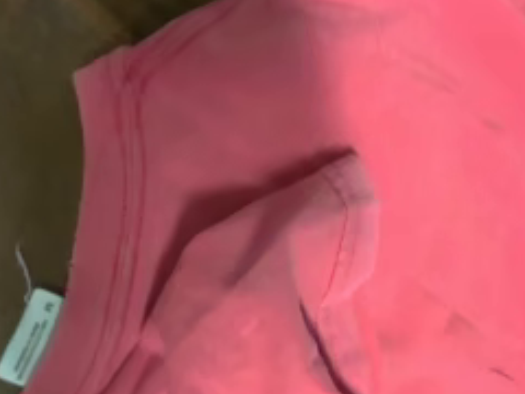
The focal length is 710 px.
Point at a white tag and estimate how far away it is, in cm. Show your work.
Location: (14, 371)
Edge pixels: (8, 382), (51, 293)
Size in the image = sqrt((51 - 8)^2 + (382 - 293)^2) = 99 px
Physical size: about 3.3 cm
Distance = focal length * physical size / size in the image = 710 * 3.3 / 99 = 23.7 cm
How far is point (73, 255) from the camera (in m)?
0.253
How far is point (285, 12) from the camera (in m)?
0.296
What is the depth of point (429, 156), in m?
0.326
